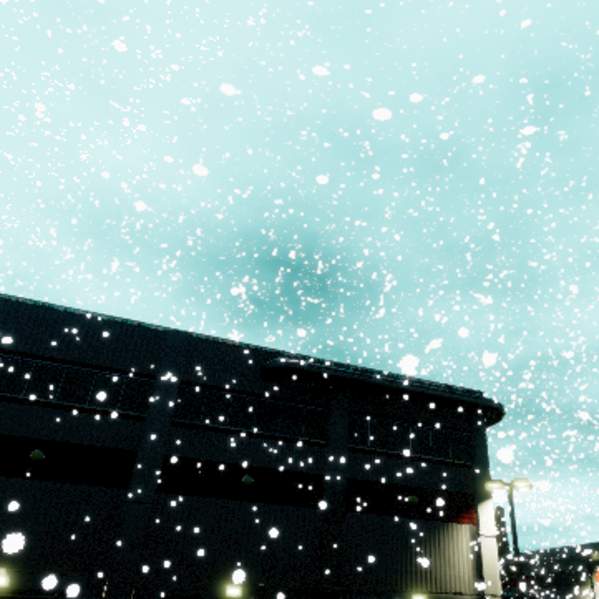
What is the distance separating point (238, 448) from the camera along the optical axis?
23583mm

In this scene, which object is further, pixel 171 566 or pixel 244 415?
pixel 244 415

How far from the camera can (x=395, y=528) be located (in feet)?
78.2

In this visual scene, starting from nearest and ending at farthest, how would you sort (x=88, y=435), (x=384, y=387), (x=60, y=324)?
(x=88, y=435) → (x=60, y=324) → (x=384, y=387)

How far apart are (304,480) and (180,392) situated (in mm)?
6739

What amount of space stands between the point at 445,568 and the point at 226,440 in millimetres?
11607

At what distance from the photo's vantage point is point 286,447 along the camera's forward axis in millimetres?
24220

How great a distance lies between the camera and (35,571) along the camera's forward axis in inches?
765

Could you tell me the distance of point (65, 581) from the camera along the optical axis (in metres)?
19.7

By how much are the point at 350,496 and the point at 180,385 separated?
30.0 feet

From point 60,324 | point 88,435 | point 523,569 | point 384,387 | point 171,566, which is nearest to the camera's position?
point 171,566

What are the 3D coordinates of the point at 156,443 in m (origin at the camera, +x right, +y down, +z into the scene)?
(-5.63, 6.07, 22.56)

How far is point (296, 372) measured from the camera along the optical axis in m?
24.7

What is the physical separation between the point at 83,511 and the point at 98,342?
6.85 metres

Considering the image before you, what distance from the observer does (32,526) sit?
20252mm

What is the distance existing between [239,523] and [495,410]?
46.2 feet

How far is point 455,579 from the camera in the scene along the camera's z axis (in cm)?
2345

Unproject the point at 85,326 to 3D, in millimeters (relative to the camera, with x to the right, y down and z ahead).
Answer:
(-8998, 1340, 24298)

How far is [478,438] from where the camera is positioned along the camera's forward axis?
89.0ft

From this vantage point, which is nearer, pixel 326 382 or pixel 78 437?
pixel 78 437

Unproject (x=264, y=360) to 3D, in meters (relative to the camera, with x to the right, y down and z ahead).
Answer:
(-1.49, 3.16, 25.94)

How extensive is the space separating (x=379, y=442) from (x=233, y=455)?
716 cm
